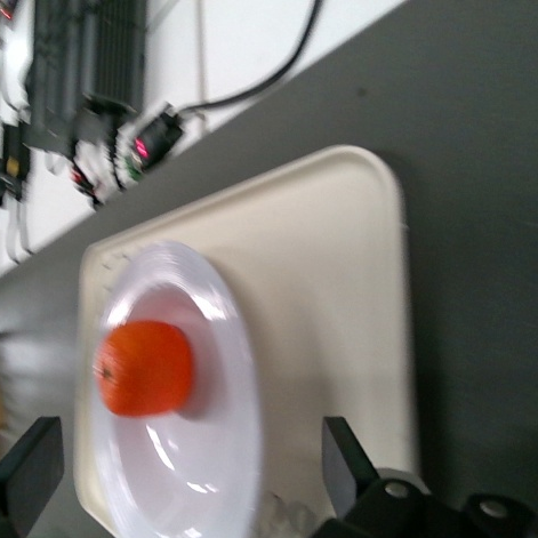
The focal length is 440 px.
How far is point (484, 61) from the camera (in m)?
0.18
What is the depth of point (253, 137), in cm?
29.0
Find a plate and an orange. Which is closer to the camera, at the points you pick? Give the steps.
Plate: at (179, 473), depth ≈ 32.7 cm
Orange: at (144, 368), depth ≈ 28.4 cm
Compare the depths: 28.4 < 32.7
Answer: orange
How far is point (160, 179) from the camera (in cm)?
38.9
